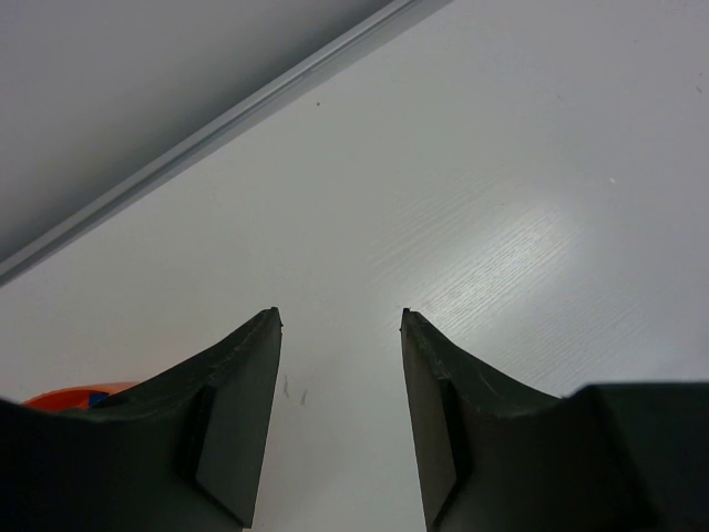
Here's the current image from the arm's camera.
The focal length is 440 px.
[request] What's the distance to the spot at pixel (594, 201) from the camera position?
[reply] 38.6cm.
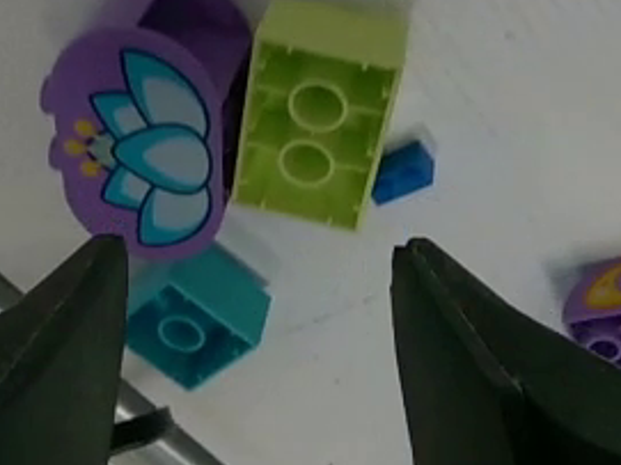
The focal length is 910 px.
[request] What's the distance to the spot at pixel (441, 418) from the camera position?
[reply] 11.1cm.
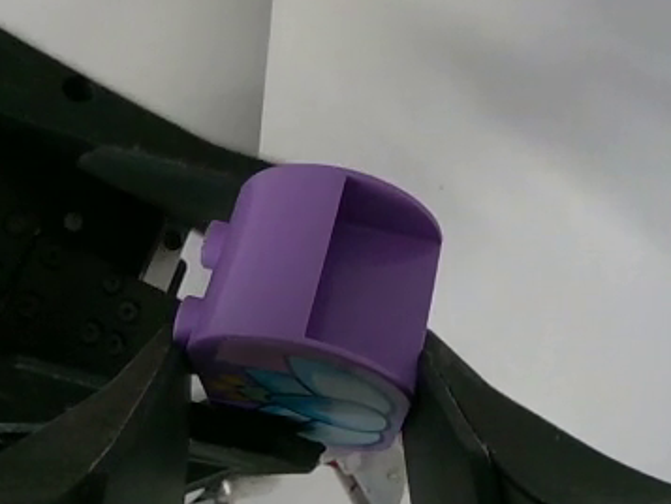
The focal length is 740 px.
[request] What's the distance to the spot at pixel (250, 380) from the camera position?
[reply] 13.2cm.
